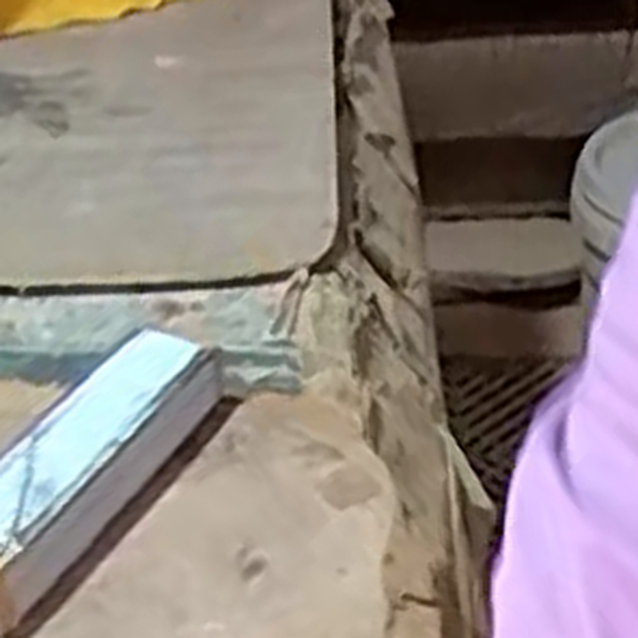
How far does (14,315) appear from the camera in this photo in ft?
2.260

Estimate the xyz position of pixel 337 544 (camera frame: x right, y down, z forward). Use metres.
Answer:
(0.007, 0.084, 0.535)

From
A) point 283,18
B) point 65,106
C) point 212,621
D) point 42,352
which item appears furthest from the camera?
point 283,18

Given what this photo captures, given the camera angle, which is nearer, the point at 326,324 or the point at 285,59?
the point at 326,324

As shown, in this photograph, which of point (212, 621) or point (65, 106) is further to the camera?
point (65, 106)

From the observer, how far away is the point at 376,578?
1.705 ft

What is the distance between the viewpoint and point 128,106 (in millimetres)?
880

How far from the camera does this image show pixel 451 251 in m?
1.971

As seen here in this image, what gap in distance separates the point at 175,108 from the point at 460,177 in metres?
1.138

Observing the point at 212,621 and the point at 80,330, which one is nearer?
the point at 212,621

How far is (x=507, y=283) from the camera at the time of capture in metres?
1.960

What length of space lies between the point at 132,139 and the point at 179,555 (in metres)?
0.375

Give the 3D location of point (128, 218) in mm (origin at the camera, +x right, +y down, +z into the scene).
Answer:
(-103, -54, 769)

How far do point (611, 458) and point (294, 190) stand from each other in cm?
44.5

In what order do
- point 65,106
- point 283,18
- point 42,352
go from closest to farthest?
point 42,352 < point 65,106 < point 283,18

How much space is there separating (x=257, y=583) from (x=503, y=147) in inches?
60.28

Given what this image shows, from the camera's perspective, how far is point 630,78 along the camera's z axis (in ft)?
6.326

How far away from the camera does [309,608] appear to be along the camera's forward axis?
50.8 centimetres

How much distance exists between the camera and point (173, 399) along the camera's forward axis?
57.3 centimetres

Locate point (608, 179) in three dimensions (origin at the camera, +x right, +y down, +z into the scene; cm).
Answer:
(34.3, -16.5, 170.3)

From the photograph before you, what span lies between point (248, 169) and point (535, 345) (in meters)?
1.135

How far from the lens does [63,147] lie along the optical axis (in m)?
0.845

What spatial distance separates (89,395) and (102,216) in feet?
0.757
